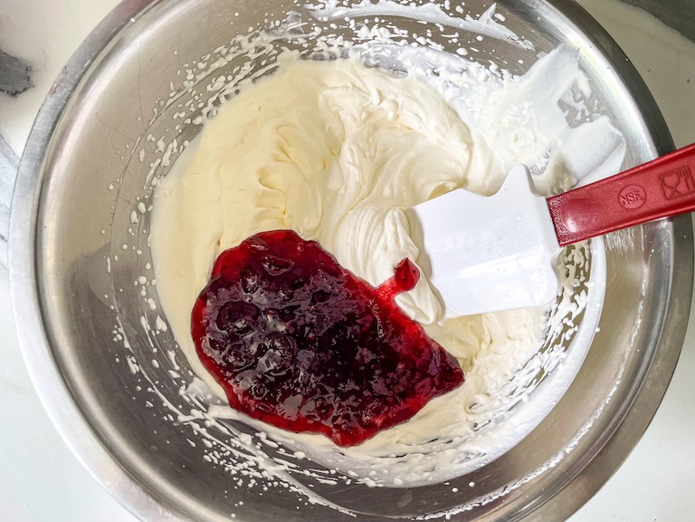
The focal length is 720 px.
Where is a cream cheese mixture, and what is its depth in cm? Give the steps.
Position in the image: (356, 204)
Edges: (240, 91), (566, 385)
Size in the image = √((566 - 240)² + (385 - 91)²) = 439 px
True size ≈ 23.7 cm
Depth = focal length · true size / size in the image = 720 · 23.7 / 439 = 38.9 cm
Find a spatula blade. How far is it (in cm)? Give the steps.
Position in the image: (488, 246)
Edges: (412, 236), (556, 257)
Size in the image = √((556 - 412)² + (257 - 236)²) = 146 px
True size ≈ 7.3 cm
Depth = focal length · true size / size in the image = 720 · 7.3 / 146 = 36.0 cm
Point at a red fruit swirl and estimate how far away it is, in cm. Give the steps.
Position in the image: (314, 342)
Edges: (203, 290), (442, 393)
Size in the image = √((442 - 203)² + (393 - 290)²) = 260 px
True size ≈ 13.5 cm
Depth = focal length · true size / size in the image = 720 · 13.5 / 260 = 37.4 cm
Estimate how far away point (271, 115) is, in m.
0.391
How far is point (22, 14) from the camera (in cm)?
38.5
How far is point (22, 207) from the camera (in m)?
0.330
